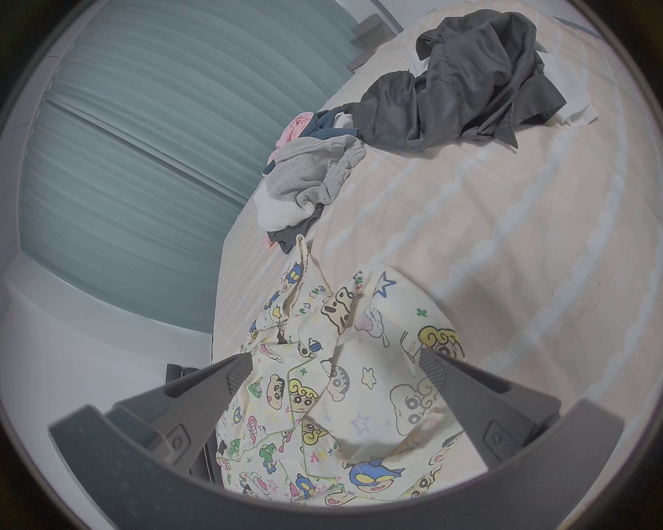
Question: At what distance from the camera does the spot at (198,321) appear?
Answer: 1687 millimeters

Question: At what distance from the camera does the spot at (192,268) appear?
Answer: 1365 millimeters

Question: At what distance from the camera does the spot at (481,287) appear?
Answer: 120 millimeters

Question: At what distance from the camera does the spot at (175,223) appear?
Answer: 1094 millimeters

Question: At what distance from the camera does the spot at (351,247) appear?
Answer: 246 millimeters

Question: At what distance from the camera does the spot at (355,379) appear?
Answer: 158 millimeters

